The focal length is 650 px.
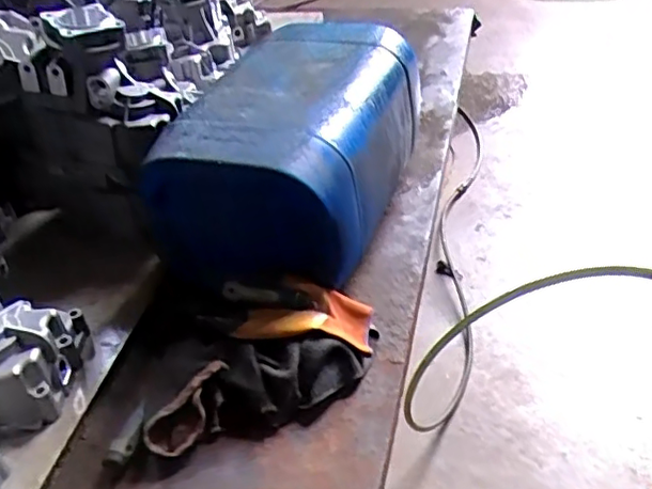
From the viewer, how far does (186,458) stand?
70.5 centimetres

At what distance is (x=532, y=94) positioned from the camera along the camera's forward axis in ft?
7.960

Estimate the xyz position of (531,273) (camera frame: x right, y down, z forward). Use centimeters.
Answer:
(50.3, 7.2, 160.0)

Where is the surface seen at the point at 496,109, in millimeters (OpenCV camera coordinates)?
(583, -462, 2240)

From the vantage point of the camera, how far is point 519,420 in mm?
1202

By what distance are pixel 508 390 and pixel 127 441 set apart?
79.3 cm

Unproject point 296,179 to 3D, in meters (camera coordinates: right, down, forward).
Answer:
(-0.033, -0.073, 0.743)

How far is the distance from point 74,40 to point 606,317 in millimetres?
1102

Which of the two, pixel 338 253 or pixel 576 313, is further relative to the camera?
pixel 576 313

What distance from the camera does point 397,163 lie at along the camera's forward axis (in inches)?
38.87

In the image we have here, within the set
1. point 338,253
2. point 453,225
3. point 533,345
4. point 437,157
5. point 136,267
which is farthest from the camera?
point 453,225

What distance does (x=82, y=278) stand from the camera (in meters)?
0.957

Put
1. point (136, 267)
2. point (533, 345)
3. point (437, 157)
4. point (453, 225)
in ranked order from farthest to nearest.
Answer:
1. point (453, 225)
2. point (533, 345)
3. point (437, 157)
4. point (136, 267)

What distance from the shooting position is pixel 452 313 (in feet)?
4.673

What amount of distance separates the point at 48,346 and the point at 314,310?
0.307 metres

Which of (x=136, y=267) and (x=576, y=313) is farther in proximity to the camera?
(x=576, y=313)

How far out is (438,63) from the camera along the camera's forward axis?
1.444 meters

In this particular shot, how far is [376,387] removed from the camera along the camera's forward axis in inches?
30.41

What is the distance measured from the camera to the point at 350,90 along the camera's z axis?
2.798 ft

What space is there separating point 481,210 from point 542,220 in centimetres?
16.3

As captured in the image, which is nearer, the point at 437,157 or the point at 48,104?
the point at 48,104

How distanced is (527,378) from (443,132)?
0.504 m

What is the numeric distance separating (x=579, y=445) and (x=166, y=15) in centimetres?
104.4
